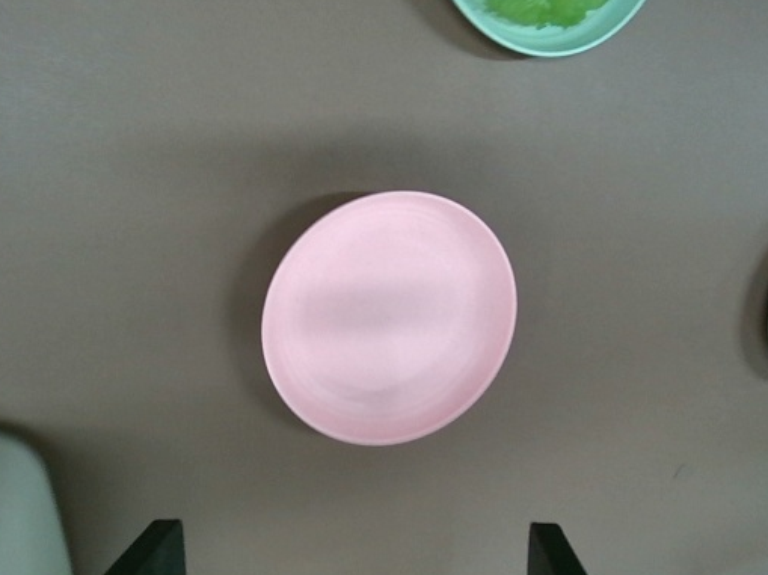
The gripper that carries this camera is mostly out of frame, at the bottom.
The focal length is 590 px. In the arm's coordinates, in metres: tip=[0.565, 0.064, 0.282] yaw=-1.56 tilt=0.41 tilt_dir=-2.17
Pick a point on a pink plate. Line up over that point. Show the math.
Pink plate: at (390, 316)
Where the gripper would land: (244, 309)
Offset right in the picture ≈ 0.110 m
Offset up in the picture ≈ -0.017 m
Picture right, in the arm's axes = (cos(yaw), sin(yaw)) = (cos(-1.56), sin(-1.56)) = (0.011, -1.000)
Picture up, in the arm's axes = (-sin(yaw), cos(yaw)) = (1.000, 0.011)
Move = offset right · picture right + offset up · picture up = 0.110 · (0.011, -1.000) + (-0.017) · (1.000, 0.011) = (-0.016, -0.110) m
New position = tip + move = (0.565, 0.064) + (-0.016, -0.110) = (0.549, -0.046) m
Distance to move = √((-0.016)² + (-0.110)²) = 0.111 m
Lined up before the move (within 0.02 m)? 0.111 ≥ 0.02, so no
